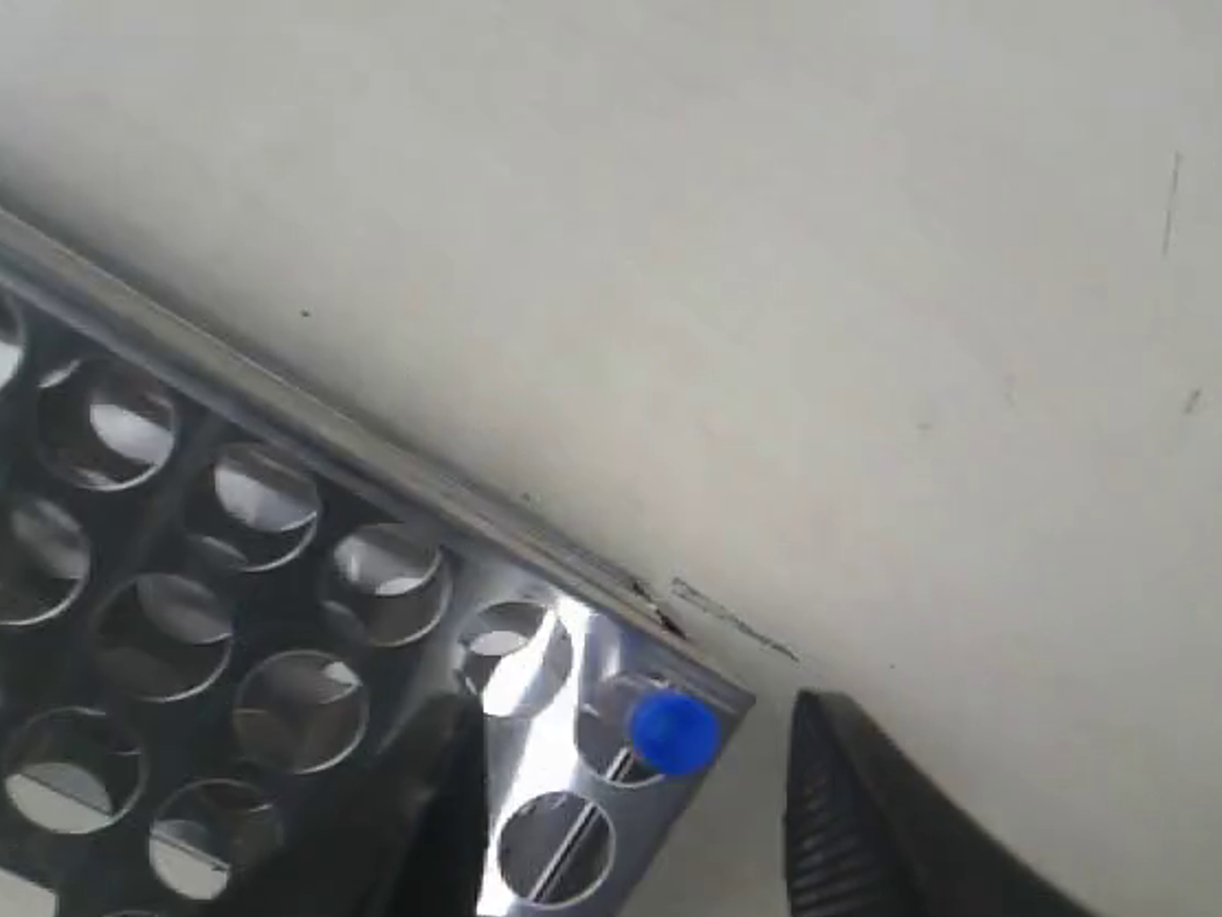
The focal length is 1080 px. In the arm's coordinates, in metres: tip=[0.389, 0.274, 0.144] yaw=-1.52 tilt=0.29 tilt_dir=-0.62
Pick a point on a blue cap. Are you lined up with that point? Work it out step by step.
Blue cap: at (673, 724)
Where the gripper would land: (561, 606)
Offset right in the picture ≈ 0.012 m
Offset up in the picture ≈ -0.011 m
Picture right, in the arm's axes = (cos(yaw), sin(yaw)) = (cos(-1.52), sin(-1.52)) = (0.051, -0.999)
Picture up, in the arm's axes = (-sin(yaw), cos(yaw)) = (0.999, 0.051)
Move = offset right × picture right + offset up × picture up = 0.012 × (0.051, -0.999) + (-0.011) × (0.999, 0.051) = (-0.010, -0.013) m
New position = tip + move = (0.389, 0.274) + (-0.010, -0.013) = (0.379, 0.261) m
Distance to move = √((-0.010)² + (-0.013)²) = 0.016 m
Lined up (within 0.02 m)? 0.016 < 0.02, so yes
